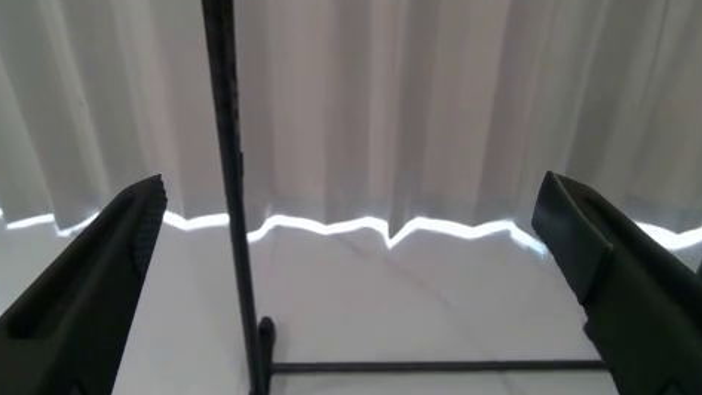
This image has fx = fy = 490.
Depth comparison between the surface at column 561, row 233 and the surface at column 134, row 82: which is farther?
the surface at column 134, row 82
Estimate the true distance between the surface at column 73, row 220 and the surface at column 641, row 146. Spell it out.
one hundred fifty-three centimetres
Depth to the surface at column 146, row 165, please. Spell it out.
one hundred twenty-seven centimetres
